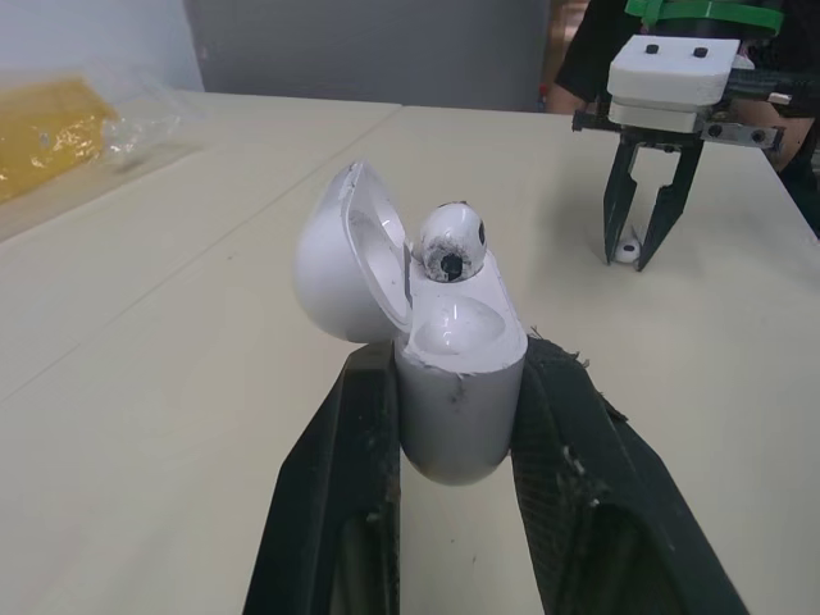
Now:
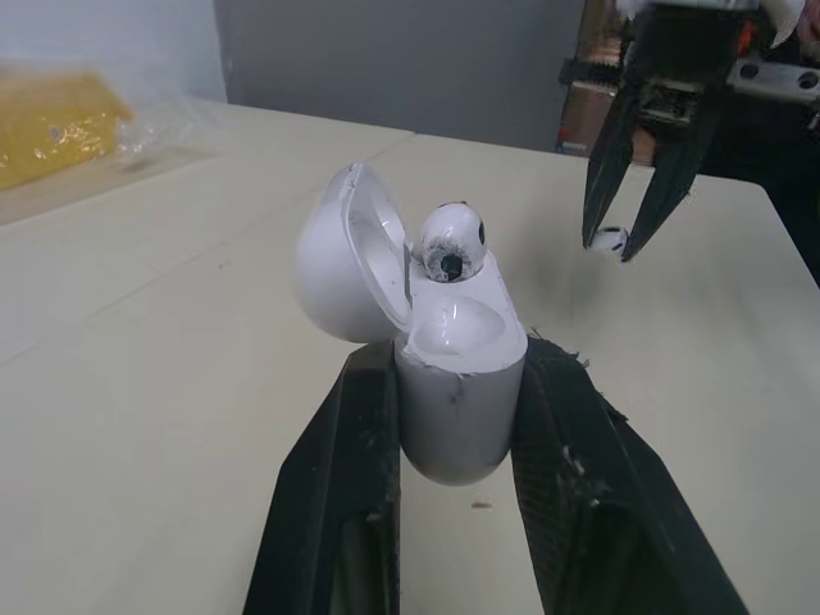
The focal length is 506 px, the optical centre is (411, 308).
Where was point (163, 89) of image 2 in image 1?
[146, 85]
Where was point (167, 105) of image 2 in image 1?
[152, 102]
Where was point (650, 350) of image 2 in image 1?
[646, 305]
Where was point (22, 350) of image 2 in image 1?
[56, 357]
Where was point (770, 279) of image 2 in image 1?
[756, 227]
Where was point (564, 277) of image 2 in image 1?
[560, 241]
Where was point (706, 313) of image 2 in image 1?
[697, 264]
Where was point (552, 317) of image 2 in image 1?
[552, 281]
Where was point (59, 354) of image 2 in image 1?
[92, 358]
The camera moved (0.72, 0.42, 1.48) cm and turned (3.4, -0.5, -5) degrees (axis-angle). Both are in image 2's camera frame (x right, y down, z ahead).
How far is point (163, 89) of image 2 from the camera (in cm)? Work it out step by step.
Same point in image 1: (146, 85)
Lens distortion: small
With the camera's turn undone = (146, 85) rotated by (-3.4, 0.5, 5) degrees = (177, 100)
Shift in x = 177 - 163 = 14 px
Pixels from centre = 177 - 411 = -234 px
Depth = (focal length * move right - pixels from centre * move ahead) / shift = (506 * 0.72 - (-234) * 1.48) / 14 = (364.32 - (-346.32)) / 14 = 710.64 / 14 = 50.8 cm
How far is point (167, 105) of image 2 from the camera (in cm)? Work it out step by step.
Same point in image 1: (152, 102)
Lens distortion: small
With the camera's turn undone = (152, 102) rotated by (-3.4, 0.5, 5) degrees = (181, 116)
Shift in x = 181 - 167 = 14 px
Pixels from centre = 181 - 411 = -230 px
Depth = (focal length * move right - pixels from centre * move ahead) / shift = (506 * 0.72 - (-230) * 1.48) / 14 = (364.32 - (-340.4)) / 14 = 704.72 / 14 = 50.3 cm
